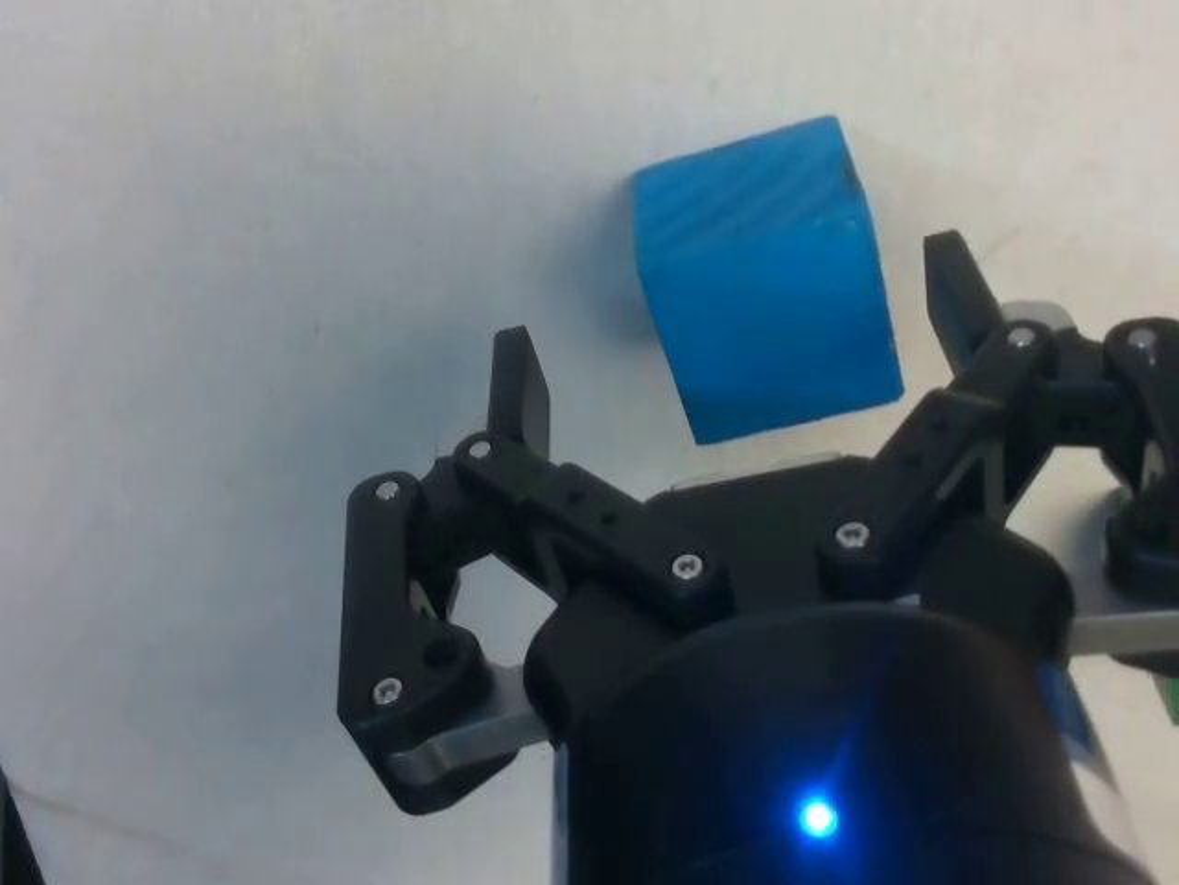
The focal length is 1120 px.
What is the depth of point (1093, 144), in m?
0.267
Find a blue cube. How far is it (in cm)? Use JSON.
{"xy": [756, 238], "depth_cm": 23.0}
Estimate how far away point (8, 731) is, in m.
0.423
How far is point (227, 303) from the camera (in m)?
0.305
